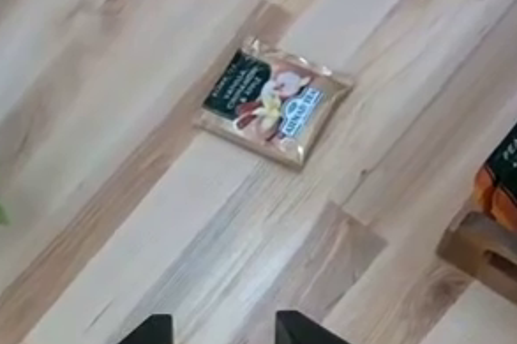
Edge to edge, the packet seen at column 274, row 96 spans 7.2 cm.
From the lens, the packet seen at column 274, row 96 is about 34.2 cm away.
